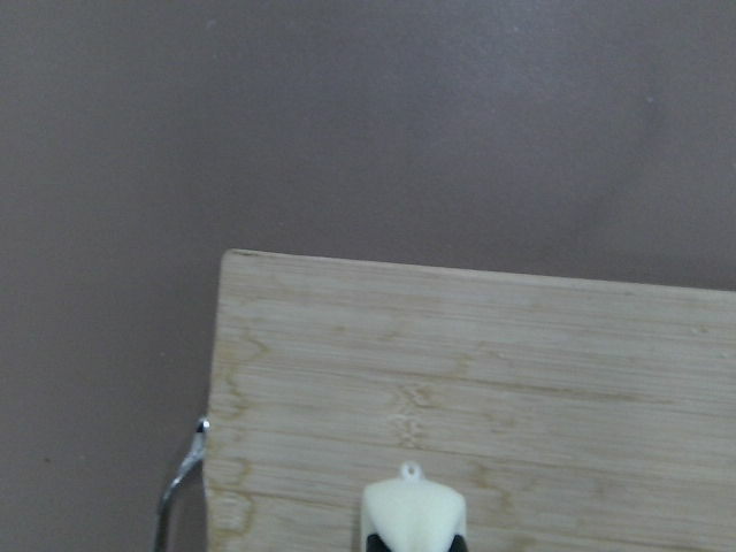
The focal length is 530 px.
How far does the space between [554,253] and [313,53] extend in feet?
0.41

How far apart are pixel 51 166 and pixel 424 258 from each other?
0.16 meters

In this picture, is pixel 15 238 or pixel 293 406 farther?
pixel 15 238

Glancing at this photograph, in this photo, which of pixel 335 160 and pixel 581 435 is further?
pixel 335 160

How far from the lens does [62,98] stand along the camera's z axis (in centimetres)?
22.2

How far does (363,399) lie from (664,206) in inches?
5.27

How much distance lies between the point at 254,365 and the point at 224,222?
0.06 m

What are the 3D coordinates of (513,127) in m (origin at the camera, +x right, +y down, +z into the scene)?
(0.056, -0.057, 0.207)

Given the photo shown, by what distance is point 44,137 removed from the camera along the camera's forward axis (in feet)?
0.73

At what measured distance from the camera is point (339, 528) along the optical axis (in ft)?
0.59

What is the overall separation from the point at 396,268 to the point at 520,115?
8.0cm

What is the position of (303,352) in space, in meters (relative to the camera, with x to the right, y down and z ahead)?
(-0.023, 0.027, 0.187)

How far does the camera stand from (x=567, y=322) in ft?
0.60

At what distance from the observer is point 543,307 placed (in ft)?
0.60

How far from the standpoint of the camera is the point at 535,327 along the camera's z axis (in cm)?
18.2

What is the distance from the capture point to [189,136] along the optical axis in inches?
8.53

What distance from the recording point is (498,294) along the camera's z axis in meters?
0.18

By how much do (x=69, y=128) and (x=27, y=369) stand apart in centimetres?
10.1

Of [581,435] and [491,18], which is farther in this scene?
[491,18]

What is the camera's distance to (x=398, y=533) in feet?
0.42

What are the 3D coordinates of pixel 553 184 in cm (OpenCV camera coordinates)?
(7.1, -3.5, 20.5)
